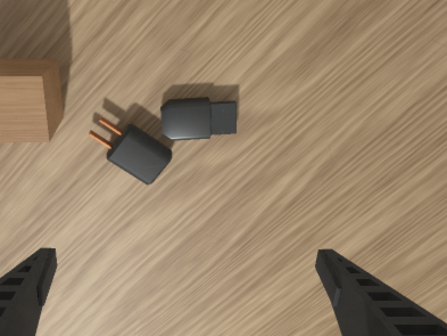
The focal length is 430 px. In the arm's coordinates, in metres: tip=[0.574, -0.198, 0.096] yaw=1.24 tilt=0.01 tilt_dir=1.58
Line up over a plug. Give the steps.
Plug: pixel (197, 119)
Going straight down, the gripper lands at: (175, 116)
Offset right in the picture ≈ 0.016 m
Offset up in the picture ≈ -0.002 m
Picture right, in the arm's axes = (cos(yaw), sin(yaw)) = (cos(1.24), sin(1.24)) = (0.325, 0.946)
Picture up, in the arm's axes = (-sin(yaw), cos(yaw)) = (-0.946, 0.325)
Move = offset right × picture right + offset up × picture up = 0.016 × (0.325, 0.946) + (-0.002) × (-0.946, 0.325) = (0.007, 0.014) m
Goal = tip + move = (0.574, -0.198) + (0.007, 0.014) = (0.581, -0.184) m
Distance to move = √(0.007² + 0.014²) = 0.016 m
Lined up to begin with (within 0.02 m)? 0.016 < 0.02, so yes
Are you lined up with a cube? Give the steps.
Cube: pixel (17, 99)
Going straight down, the gripper lands at: (175, 116)
Offset right in the picture ≈ -0.094 m
Offset up in the picture ≈ 0.021 m
Picture right, in the arm's axes = (cos(yaw), sin(yaw)) = (cos(1.24), sin(1.24)) = (0.325, 0.946)
Picture up, in the arm's axes = (-sin(yaw), cos(yaw)) = (-0.946, 0.325)
Move = offset right × picture right + offset up × picture up = -0.094 × (0.325, 0.946) + 0.021 × (-0.946, 0.325) = (-0.050, -0.082) m
Goal = tip + move = (0.574, -0.198) + (-0.050, -0.082) = (0.524, -0.280) m
Distance to move = √((-0.050)² + (-0.082)²) = 0.096 m
Lined up (within 0.02 m)? 0.096 ≥ 0.02, so no
